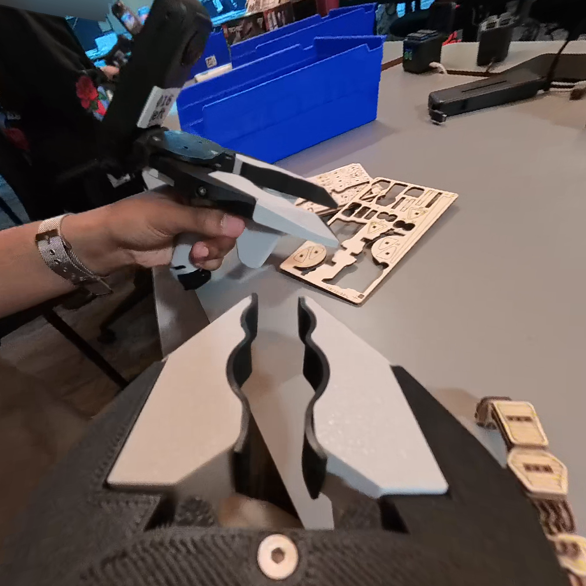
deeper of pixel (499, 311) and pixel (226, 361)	Pixel (499, 311)
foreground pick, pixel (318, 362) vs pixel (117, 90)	Pixel (318, 362)
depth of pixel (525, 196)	33.1 cm
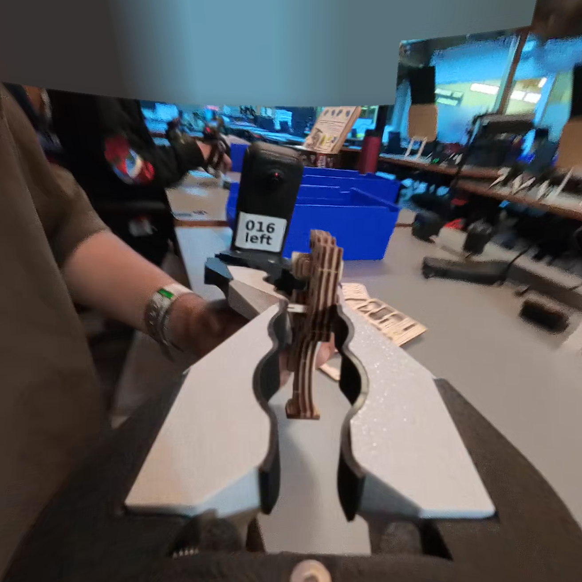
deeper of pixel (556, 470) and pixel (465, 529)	Pixel (556, 470)
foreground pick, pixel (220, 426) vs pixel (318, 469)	Pixel (220, 426)
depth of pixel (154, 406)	8.3 cm
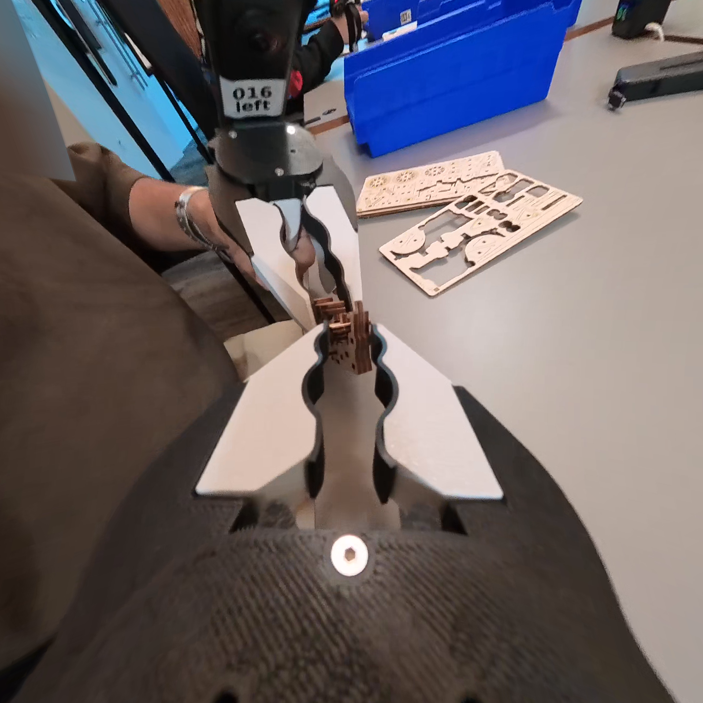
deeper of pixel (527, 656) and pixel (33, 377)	Pixel (33, 377)
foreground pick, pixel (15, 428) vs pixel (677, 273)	Pixel (15, 428)
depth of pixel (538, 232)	27.0 cm
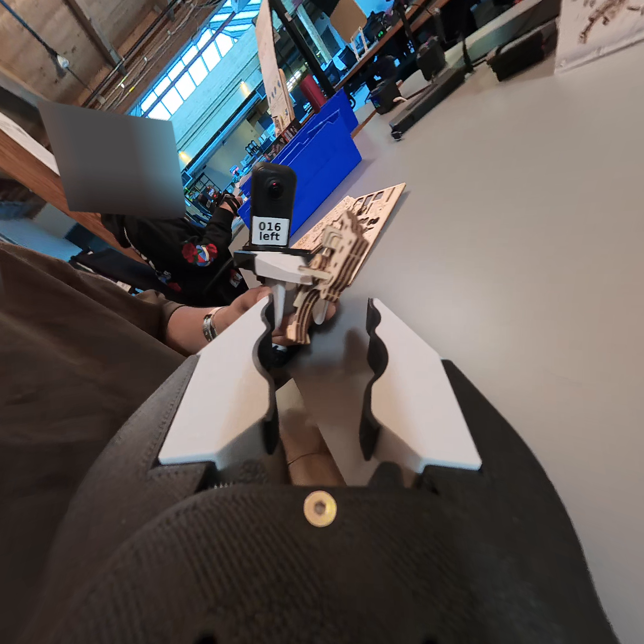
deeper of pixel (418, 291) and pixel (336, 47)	Pixel (336, 47)
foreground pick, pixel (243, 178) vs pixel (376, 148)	Pixel (376, 148)
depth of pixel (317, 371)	25.4 cm
